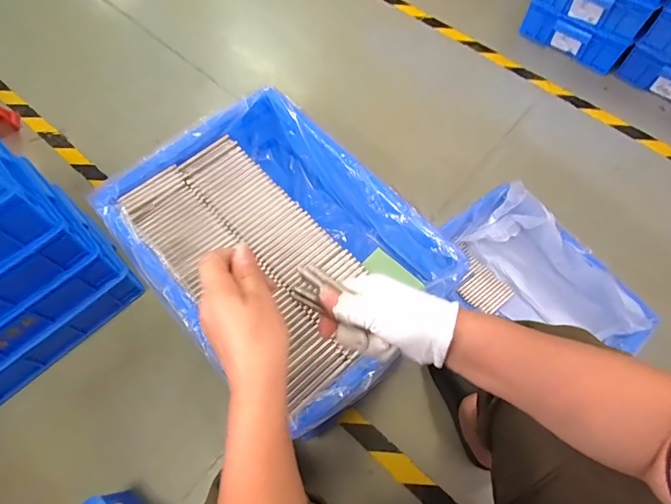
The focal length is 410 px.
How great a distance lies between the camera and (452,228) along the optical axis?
0.926 metres

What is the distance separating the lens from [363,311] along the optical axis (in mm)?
359

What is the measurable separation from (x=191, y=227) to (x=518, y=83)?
1027mm

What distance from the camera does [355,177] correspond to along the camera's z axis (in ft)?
1.855

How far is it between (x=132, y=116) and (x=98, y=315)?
574 millimetres

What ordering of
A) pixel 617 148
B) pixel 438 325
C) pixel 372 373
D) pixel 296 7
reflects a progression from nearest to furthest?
1. pixel 438 325
2. pixel 372 373
3. pixel 617 148
4. pixel 296 7

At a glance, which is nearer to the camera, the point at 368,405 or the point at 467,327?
the point at 467,327

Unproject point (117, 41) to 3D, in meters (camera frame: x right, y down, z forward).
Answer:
(-0.666, -0.642, 1.261)

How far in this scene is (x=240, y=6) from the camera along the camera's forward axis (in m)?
1.393

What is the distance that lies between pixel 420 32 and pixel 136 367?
1.129 metres

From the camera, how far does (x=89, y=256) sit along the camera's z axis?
0.732 meters

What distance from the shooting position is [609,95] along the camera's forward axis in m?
1.178

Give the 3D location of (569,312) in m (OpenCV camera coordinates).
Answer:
(0.494, 0.128, 0.874)

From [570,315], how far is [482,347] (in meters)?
0.651

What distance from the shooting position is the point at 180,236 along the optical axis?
1.763ft

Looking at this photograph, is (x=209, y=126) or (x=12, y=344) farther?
(x=12, y=344)

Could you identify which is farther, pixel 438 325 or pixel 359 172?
pixel 359 172

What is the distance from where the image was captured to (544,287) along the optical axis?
896 millimetres

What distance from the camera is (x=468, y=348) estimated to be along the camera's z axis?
1.138ft

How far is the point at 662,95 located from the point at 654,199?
0.276 meters

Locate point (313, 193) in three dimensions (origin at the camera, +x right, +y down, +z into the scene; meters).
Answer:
(-0.035, -0.095, 0.668)

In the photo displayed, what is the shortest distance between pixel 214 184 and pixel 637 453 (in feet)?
1.789

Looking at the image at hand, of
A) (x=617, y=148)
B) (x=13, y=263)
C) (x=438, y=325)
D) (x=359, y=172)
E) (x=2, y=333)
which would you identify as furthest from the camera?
(x=617, y=148)
